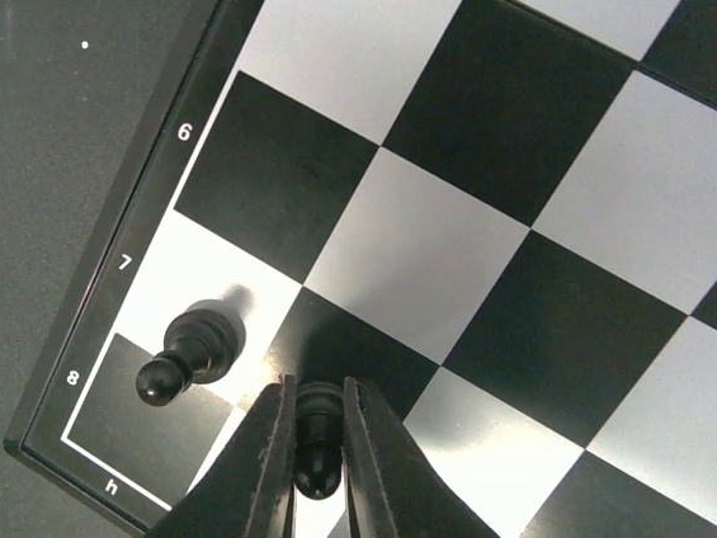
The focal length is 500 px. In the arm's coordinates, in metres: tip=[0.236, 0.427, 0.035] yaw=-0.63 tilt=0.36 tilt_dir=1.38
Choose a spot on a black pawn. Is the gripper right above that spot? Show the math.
Black pawn: at (317, 456)
Where the gripper would land: (320, 407)
Error right in the image ≈ 0.002 m
Error up in the image ≈ -0.002 m
Image right, in the arm's axes = (cos(yaw), sin(yaw)) = (cos(-0.63), sin(-0.63)) = (0.808, -0.589)
Image up, in the arm's axes = (-sin(yaw), cos(yaw)) = (0.589, 0.808)
Move = error right × image right + error up × image up = 0.002 × (0.808, -0.589) + (-0.002) × (0.589, 0.808) = (0.000, -0.003) m
Goal = tip + move = (0.236, 0.427) + (0.000, -0.003) = (0.236, 0.424) m
Distance to move = √(0.000² + (-0.003)²) = 0.003 m
Lined up (within 0.02 m)? 0.003 < 0.02, so yes
